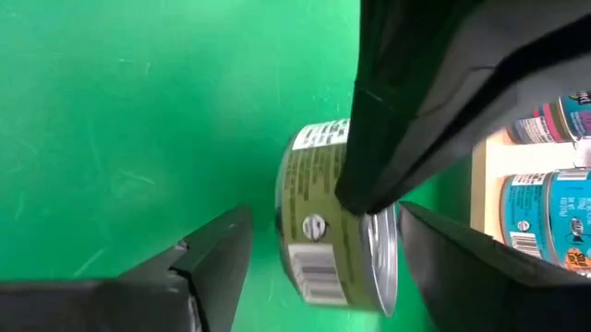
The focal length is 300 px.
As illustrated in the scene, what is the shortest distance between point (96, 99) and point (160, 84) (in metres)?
0.028

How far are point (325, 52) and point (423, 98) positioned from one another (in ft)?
0.521

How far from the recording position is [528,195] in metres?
0.249

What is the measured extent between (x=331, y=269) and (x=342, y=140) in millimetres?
49

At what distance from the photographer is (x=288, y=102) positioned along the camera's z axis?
7.55 inches

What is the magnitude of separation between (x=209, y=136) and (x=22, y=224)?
0.272ft

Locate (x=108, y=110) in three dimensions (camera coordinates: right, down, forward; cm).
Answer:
(-8.2, -2.5, 13.2)

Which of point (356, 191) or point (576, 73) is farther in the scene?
point (356, 191)

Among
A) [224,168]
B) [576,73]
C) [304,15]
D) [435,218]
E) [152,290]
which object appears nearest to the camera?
[152,290]

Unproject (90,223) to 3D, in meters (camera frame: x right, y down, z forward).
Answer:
(-0.085, 0.024, 0.125)

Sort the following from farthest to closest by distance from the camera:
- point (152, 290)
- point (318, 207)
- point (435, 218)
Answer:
point (318, 207)
point (435, 218)
point (152, 290)

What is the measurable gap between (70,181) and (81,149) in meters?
0.014

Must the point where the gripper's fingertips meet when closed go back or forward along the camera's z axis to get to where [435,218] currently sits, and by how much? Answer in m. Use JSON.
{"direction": "back", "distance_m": 0.019}

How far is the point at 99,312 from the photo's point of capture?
1.43 inches

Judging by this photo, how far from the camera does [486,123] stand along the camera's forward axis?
3.26 inches

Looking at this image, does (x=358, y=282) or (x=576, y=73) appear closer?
(x=576, y=73)

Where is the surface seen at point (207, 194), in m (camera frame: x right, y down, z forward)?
(-0.045, 0.015, 0.156)

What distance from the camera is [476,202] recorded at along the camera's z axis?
25.6cm

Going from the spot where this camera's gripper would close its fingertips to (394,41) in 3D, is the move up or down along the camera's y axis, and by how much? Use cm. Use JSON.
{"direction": "up", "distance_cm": 5.0}

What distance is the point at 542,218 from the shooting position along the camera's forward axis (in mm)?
237

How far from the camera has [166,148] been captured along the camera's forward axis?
0.478 ft

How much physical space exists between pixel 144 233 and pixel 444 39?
13.7 cm

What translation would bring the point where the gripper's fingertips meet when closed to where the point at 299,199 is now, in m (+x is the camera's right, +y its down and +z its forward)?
(-0.008, -0.006, 0.004)

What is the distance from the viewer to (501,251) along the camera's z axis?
0.068 metres

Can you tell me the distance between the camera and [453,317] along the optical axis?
7.5 cm

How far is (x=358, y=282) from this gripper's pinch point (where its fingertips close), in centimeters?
2.8

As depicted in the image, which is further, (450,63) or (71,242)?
(71,242)
